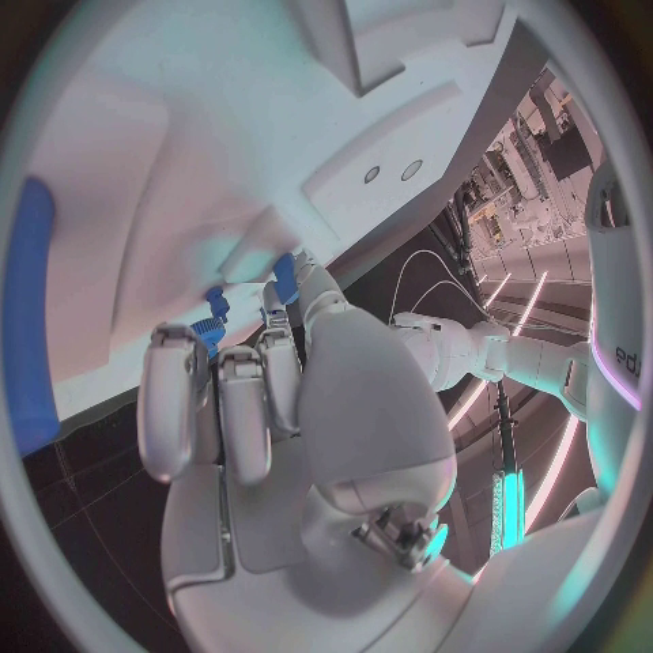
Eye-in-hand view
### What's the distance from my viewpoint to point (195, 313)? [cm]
12.7 centimeters

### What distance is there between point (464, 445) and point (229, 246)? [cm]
372.8 centimeters

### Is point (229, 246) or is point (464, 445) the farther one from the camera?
point (464, 445)

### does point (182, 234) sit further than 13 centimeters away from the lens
no

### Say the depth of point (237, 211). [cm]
7.8 centimeters

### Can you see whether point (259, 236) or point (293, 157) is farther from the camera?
point (259, 236)

